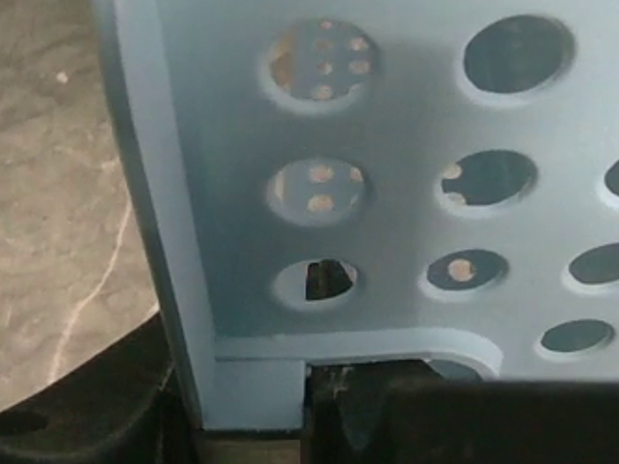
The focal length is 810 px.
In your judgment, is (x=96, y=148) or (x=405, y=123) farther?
(x=96, y=148)

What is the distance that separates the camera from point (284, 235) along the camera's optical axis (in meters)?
0.078

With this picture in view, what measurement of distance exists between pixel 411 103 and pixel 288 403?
4.1 centimetres

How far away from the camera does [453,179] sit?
0.074 metres

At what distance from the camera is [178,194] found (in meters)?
0.071

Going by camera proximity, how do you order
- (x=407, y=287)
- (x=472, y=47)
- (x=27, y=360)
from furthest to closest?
(x=27, y=360) → (x=407, y=287) → (x=472, y=47)

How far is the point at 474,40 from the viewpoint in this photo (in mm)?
63

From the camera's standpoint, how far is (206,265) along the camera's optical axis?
0.080 metres

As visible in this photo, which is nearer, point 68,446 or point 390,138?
point 68,446

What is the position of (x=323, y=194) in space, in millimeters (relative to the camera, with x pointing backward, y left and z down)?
(-74, -1, -3)

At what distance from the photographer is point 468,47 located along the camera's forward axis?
0.063 metres

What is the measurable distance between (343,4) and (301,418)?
50 millimetres

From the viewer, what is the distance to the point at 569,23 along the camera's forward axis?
6.2 cm

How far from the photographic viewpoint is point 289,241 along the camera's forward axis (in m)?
0.078

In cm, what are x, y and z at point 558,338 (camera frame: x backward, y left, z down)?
(-9.8, -3.0, 1.3)

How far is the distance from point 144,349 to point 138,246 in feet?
0.833

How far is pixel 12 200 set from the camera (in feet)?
1.005

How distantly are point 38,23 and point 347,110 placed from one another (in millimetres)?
265

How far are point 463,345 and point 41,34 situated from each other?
0.840 ft

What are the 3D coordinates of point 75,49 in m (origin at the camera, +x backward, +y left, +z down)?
(-0.312, 0.092, -0.072)

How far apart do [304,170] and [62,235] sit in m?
0.270

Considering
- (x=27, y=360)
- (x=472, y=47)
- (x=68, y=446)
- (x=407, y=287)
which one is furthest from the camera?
(x=27, y=360)

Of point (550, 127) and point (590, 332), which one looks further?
point (590, 332)
